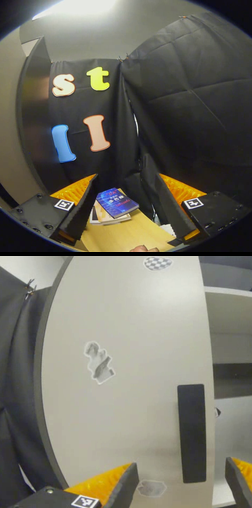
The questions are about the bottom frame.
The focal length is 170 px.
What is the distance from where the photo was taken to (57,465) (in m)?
0.226

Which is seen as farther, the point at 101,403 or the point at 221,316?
the point at 221,316

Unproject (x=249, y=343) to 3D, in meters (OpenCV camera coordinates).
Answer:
(0.366, -0.139, 0.406)

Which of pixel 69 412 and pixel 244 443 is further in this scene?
pixel 244 443

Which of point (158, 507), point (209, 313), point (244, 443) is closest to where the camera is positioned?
point (158, 507)

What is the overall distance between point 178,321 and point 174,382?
0.083 meters

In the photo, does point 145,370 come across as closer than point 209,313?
Yes

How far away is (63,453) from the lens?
22.2cm

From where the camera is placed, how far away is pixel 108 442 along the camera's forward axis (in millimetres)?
202

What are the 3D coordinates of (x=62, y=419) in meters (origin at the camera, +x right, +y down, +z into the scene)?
(-0.091, 0.057, 0.220)

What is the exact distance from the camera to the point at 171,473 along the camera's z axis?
0.596 feet

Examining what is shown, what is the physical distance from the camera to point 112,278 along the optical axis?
208mm

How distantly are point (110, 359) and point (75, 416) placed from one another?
0.094m

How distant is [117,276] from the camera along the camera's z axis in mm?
206

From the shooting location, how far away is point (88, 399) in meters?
0.209

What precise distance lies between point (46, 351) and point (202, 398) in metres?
0.219

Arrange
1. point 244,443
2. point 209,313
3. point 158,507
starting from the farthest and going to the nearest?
1. point 244,443
2. point 209,313
3. point 158,507

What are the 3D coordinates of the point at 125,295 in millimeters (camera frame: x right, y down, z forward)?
(-10, -129, 201)

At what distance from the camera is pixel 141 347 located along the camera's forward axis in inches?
7.57

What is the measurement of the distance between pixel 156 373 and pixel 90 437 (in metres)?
0.125

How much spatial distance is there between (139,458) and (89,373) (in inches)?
5.21

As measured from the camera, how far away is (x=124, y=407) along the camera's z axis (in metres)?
0.196

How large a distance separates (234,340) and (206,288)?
0.941 ft
